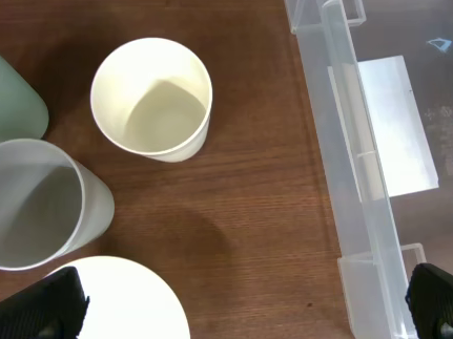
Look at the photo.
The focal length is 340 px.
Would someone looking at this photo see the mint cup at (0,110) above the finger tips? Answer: yes
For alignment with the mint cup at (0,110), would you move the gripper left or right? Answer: left
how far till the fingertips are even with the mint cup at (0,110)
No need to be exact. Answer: roughly 14 cm
